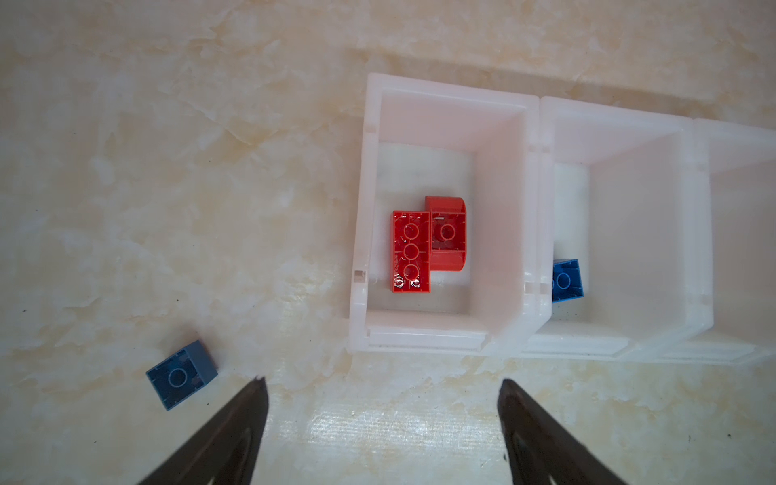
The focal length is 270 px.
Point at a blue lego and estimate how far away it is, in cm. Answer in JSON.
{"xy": [187, 371], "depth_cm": 20.6}
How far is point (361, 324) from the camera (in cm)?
18.2
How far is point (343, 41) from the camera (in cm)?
25.9
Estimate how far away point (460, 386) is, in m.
0.248
